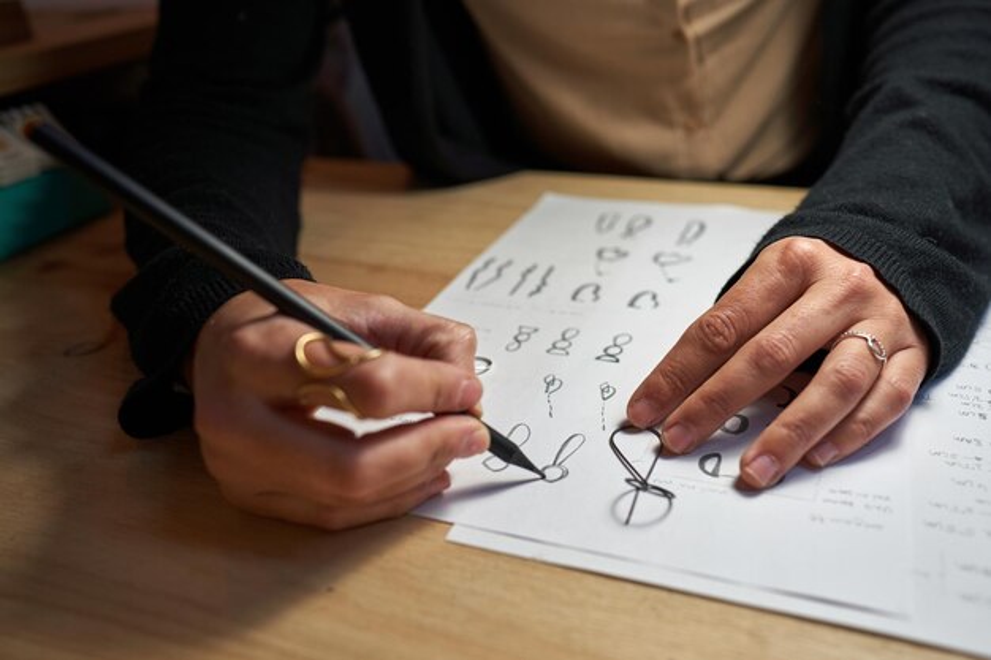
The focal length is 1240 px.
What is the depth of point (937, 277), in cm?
42.3
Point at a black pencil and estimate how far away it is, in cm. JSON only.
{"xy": [212, 249], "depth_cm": 34.9}
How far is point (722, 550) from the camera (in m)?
0.351
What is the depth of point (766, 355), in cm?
39.4
